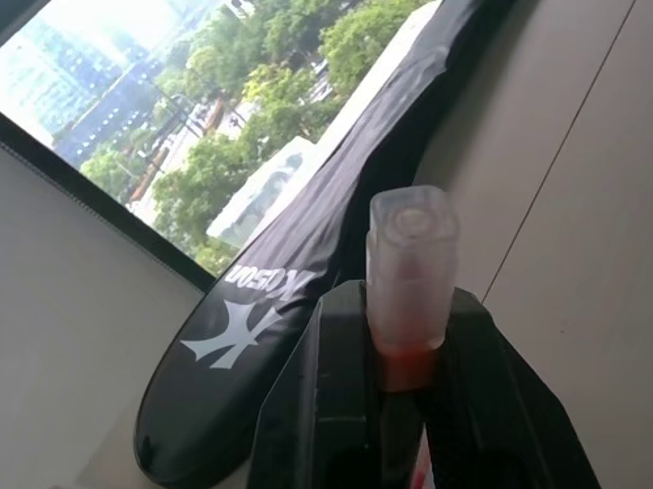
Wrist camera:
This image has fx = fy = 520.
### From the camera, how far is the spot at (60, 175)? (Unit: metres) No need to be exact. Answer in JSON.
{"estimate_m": 0.85}

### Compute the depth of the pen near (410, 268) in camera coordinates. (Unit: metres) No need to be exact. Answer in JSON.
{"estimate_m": 0.07}

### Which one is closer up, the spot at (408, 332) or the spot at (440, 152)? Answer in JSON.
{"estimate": "spot at (408, 332)"}

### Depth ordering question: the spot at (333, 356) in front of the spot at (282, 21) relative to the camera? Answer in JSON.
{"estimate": true}

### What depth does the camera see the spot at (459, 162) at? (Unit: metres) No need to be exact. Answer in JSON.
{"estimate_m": 0.45}

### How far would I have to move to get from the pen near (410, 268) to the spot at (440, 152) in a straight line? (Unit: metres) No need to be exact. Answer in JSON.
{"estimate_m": 0.43}

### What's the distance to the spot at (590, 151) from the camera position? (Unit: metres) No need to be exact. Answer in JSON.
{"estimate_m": 0.34}

